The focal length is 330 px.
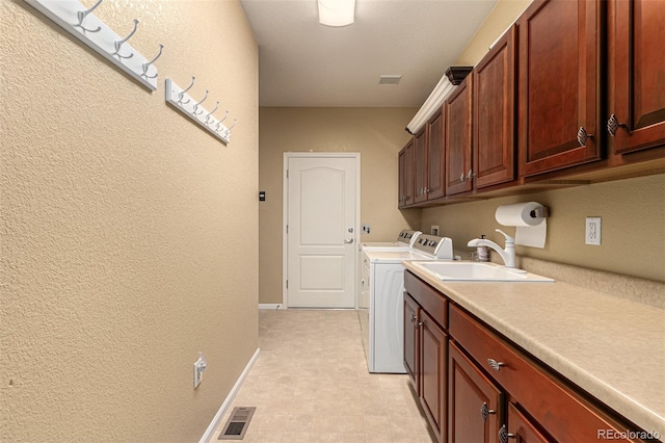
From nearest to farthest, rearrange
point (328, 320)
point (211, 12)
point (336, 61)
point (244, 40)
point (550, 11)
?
point (550, 11)
point (211, 12)
point (244, 40)
point (336, 61)
point (328, 320)

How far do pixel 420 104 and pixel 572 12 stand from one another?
3374 mm

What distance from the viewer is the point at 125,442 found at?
1037 millimetres

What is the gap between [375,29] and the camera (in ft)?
8.57

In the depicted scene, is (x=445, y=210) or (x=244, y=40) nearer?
(x=244, y=40)

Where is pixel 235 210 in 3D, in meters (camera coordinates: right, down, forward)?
(-0.66, -0.07, 2.23)

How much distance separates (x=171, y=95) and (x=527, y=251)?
197 cm

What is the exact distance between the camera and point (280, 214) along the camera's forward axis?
4.49 metres

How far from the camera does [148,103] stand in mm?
1185

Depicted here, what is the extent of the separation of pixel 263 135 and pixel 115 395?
3.86 metres

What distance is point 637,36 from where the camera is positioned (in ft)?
2.84

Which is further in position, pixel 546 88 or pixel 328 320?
pixel 328 320

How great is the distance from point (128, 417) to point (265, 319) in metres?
2.99

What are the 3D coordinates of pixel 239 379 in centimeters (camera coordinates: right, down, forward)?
(-66, 111, 233)

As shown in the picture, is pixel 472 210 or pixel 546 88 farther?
pixel 472 210

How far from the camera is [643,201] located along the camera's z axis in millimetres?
1157

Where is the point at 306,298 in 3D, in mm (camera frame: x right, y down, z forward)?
(-362, 1057, 4500)

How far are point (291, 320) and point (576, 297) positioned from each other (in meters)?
3.18

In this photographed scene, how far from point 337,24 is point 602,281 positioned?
2.24 metres

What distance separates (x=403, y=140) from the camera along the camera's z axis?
4453mm

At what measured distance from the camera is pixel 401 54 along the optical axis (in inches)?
119

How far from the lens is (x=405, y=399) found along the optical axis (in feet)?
7.29

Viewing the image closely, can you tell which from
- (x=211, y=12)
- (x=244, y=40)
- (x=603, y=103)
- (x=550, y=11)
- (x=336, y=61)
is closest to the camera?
(x=603, y=103)
